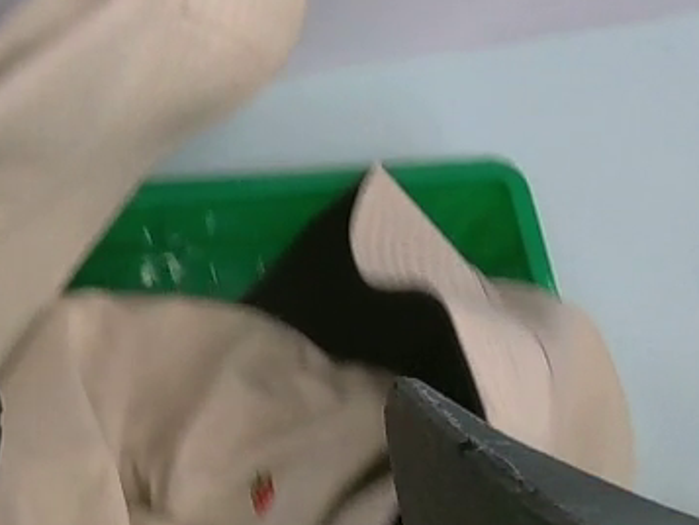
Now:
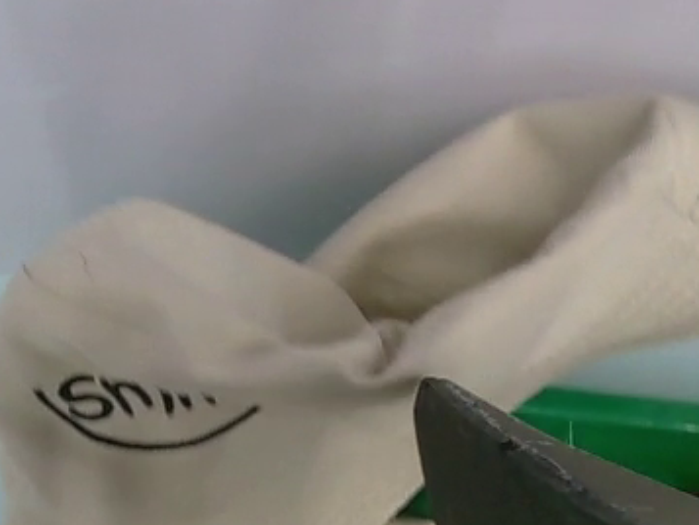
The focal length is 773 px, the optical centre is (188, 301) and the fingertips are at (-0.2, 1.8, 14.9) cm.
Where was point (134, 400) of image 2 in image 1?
out of view
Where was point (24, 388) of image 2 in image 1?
out of view
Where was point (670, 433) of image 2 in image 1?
[261, 201]
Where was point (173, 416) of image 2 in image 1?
out of view
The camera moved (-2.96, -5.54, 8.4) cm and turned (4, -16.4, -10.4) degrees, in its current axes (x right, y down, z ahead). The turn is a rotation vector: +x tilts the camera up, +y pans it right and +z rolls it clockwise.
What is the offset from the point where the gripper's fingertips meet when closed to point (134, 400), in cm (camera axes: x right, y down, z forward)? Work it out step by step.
Match in image 1: out of view, so can't triangulate
Depth: about 20.0 cm
Right of the camera = (x - centre x) * depth / focal length = (134 - 188) * 20.0 / 773 = -1.4 cm
Down from the camera = (y - centre y) * depth / focal length = (400 - 301) * 20.0 / 773 = 2.6 cm
From the fingertips = (right, down, depth) - fingertips = (-1.4, 2.6, 20.0) - (-0.2, 1.8, 14.9) = (-1.2, 0.8, 5.1) cm
Is that point where the fingertips would close? no
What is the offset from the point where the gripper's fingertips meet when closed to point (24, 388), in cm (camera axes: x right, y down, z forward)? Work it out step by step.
Match in image 1: out of view, so can't triangulate
Depth: about 20.3 cm
Right of the camera = (x - centre x) * depth / focal length = (24 - 188) * 20.3 / 773 = -4.3 cm
Down from the camera = (y - centre y) * depth / focal length = (388 - 301) * 20.3 / 773 = 2.3 cm
From the fingertips = (right, down, depth) - fingertips = (-4.3, 2.3, 20.3) - (-0.2, 1.8, 14.9) = (-4.1, 0.5, 5.4) cm
Is that point where the fingertips would close? no
